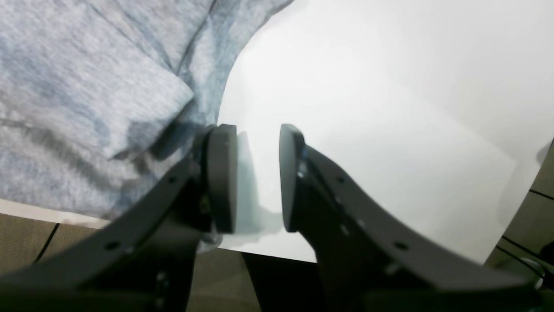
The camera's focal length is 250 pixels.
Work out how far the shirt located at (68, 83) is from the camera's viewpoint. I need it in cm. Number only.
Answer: 13.1
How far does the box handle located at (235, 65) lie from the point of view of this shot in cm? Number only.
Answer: Not in the image
